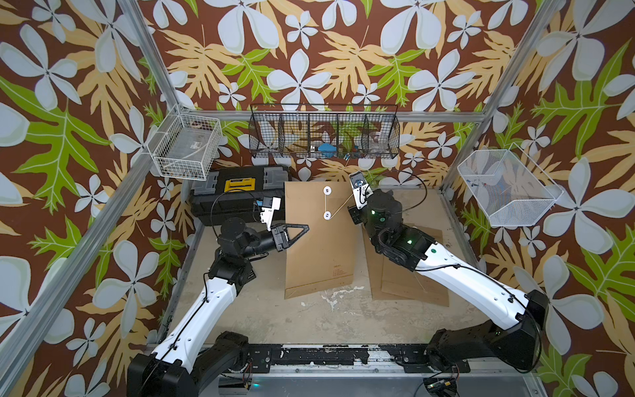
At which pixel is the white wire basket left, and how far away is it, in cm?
(184, 146), 86.3 cm
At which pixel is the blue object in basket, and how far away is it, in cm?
(328, 150), 96.1 cm
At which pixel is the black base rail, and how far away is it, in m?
(411, 357), 0.761 m
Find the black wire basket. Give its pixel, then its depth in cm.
(310, 131), 99.1 cm
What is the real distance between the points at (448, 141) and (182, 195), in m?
1.157
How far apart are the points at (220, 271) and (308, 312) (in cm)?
41.1
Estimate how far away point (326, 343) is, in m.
0.788
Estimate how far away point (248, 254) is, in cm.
61.2
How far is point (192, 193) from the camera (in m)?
0.964
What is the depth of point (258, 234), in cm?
62.7
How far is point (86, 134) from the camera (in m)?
0.570
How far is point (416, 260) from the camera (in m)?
0.484
